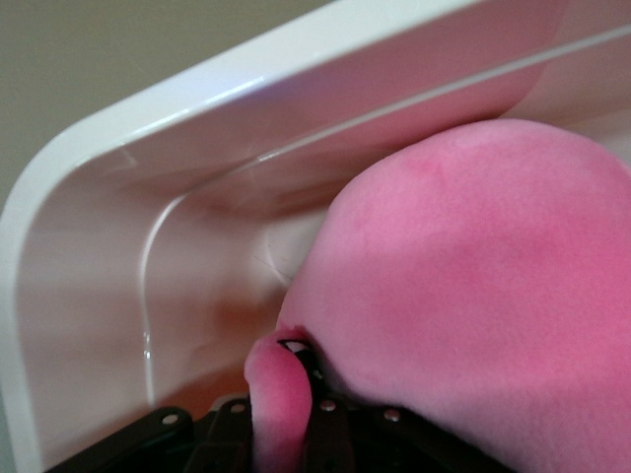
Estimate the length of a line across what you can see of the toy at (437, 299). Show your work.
True size: about 8.8 cm
Edge pixels: (437, 135), (437, 424)
Apparent size = 424 - 135 = 289 px
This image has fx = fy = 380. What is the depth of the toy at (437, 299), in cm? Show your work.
Depth = focal length * true size / apparent size = 380 * 8.8 / 289 = 11.6 cm
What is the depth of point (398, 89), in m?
0.10
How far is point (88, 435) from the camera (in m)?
0.13
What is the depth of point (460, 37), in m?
0.08
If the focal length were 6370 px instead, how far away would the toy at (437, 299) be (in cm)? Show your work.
Depth = focal length * true size / apparent size = 6370 * 8.8 / 289 = 194.0 cm
